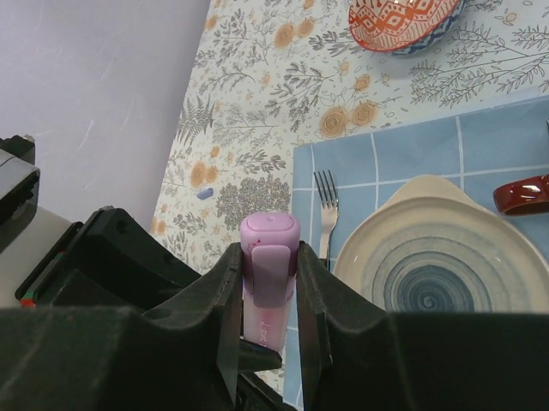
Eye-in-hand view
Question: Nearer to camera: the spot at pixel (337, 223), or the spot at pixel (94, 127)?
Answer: the spot at pixel (337, 223)

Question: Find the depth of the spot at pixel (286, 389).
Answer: about 38.8 cm

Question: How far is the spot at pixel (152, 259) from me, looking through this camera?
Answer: about 18.6 cm

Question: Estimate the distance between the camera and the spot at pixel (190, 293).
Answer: about 9.1 cm

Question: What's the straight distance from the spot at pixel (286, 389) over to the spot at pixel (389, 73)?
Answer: about 37.6 cm

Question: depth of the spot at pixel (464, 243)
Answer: about 28.2 cm

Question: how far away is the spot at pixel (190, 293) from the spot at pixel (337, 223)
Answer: about 30.3 cm

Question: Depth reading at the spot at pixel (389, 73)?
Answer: about 36.7 cm

